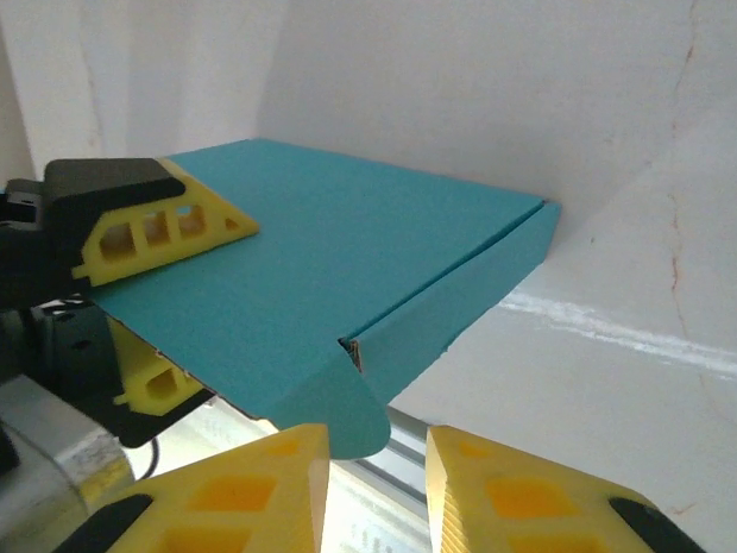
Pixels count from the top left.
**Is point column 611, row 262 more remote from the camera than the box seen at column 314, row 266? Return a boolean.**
true

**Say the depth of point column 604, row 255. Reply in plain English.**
Point column 604, row 255 is at a depth of 19 cm.

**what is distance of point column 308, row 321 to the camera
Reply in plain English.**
The estimated depth of point column 308, row 321 from the camera is 12 cm.

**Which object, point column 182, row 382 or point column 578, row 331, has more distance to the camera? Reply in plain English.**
In terms of distance to the camera, between point column 182, row 382 and point column 578, row 331 the larger belongs to point column 578, row 331.

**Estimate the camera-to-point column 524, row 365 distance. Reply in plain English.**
The distance from the camera to point column 524, row 365 is 22 cm.

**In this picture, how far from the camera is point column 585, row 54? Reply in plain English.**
In camera coordinates, point column 585, row 54 has a depth of 17 cm.

